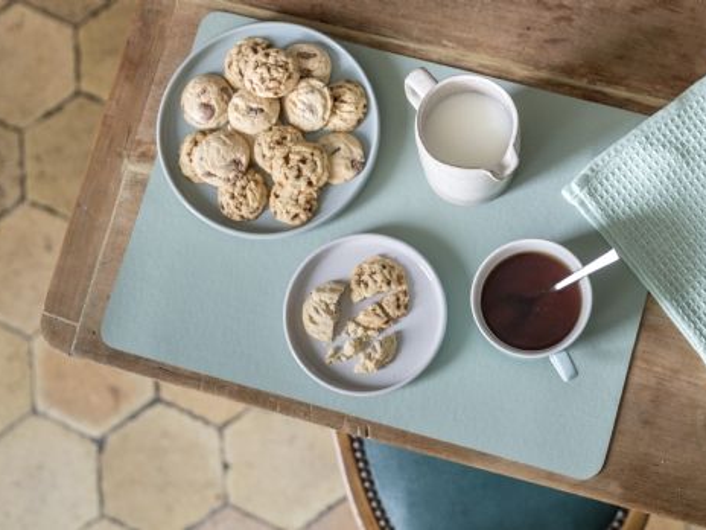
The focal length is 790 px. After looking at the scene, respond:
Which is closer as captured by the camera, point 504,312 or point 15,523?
point 504,312

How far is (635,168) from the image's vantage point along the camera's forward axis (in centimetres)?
76

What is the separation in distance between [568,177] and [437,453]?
30cm

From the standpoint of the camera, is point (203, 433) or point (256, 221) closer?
point (256, 221)

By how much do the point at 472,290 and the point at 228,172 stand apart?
0.88ft

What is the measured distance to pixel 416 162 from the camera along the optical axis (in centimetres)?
81

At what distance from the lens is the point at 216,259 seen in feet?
2.68

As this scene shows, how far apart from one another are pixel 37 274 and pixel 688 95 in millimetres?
1208

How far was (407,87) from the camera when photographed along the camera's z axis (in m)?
0.74

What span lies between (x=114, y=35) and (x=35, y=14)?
162mm

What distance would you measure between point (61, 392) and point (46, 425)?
0.22 feet

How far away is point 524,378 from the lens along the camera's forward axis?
760mm

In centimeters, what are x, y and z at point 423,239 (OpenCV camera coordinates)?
(7, -3, 79)

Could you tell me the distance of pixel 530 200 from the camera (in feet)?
2.57

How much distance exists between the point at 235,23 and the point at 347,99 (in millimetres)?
161

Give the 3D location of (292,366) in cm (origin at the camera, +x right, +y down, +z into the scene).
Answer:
(-6, 10, 79)

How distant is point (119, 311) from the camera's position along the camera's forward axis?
823 mm

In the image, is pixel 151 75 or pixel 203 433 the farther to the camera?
pixel 203 433

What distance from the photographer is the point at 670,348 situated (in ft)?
2.45

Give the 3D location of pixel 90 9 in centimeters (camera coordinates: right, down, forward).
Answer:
(-50, -49, 156)

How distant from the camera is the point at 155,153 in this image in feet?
2.74
